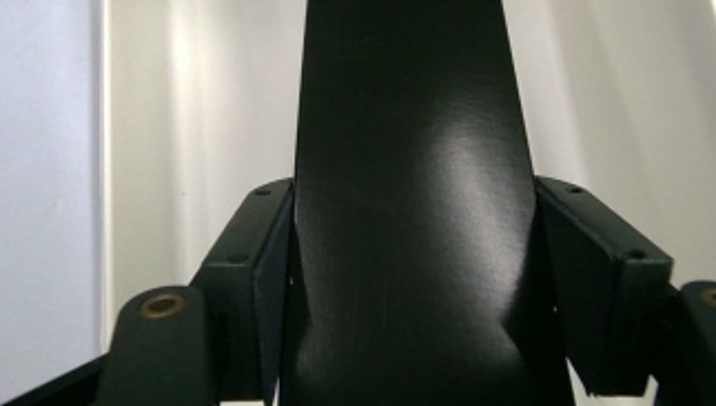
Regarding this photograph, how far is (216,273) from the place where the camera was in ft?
0.228

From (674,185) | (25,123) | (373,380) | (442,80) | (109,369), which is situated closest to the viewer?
(109,369)

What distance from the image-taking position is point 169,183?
0.639ft

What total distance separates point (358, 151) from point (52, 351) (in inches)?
6.17

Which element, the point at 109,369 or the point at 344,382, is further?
the point at 344,382

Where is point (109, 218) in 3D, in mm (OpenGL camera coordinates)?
(-84, -5, -165)

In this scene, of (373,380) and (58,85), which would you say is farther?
(58,85)

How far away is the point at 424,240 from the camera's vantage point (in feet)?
0.287

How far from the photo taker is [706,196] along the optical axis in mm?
161

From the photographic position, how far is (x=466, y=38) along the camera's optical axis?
10.9 cm

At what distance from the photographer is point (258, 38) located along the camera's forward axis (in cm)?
21.1

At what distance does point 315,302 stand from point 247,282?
0.018 meters

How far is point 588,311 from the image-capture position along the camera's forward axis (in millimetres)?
74

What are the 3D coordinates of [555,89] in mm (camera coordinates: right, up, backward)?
(96, 55, -227)

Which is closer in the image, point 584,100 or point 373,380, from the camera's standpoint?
point 373,380

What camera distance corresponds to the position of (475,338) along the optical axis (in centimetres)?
8.1

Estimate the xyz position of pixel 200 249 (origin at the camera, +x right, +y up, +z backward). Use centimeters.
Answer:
(-6.2, -1.8, -19.4)

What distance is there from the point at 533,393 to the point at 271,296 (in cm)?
4.5

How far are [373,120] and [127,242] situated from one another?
0.117 meters

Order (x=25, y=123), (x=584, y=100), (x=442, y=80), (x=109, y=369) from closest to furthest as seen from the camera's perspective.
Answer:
(x=109, y=369) < (x=442, y=80) < (x=25, y=123) < (x=584, y=100)

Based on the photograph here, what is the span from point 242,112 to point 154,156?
4.0 cm

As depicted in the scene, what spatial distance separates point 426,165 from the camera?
93mm

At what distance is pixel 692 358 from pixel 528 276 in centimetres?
2.9
